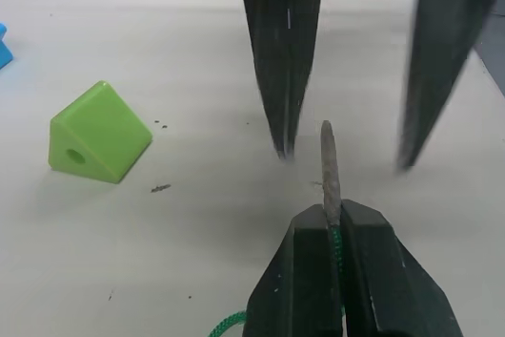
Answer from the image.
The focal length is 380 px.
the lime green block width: 38 mm.
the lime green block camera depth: 143 mm.
